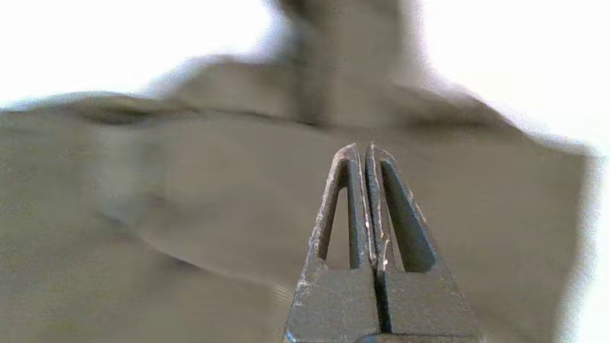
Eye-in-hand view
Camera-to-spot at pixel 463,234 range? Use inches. ~12.8 inches.
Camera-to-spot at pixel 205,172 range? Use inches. ~13.9 inches.
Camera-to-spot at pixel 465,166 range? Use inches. ~13.1 inches.
